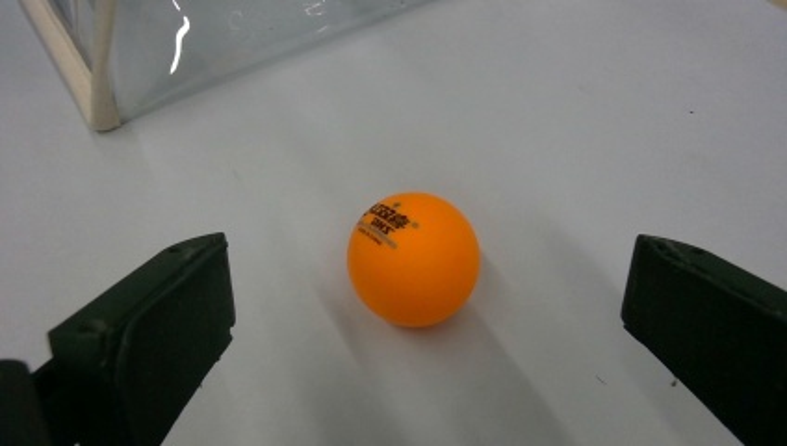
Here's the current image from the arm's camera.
With the gripper opened to 6 centimeters, will the orange ping-pong ball near 414,257 fit between the fingers?
A. No B. Yes
B
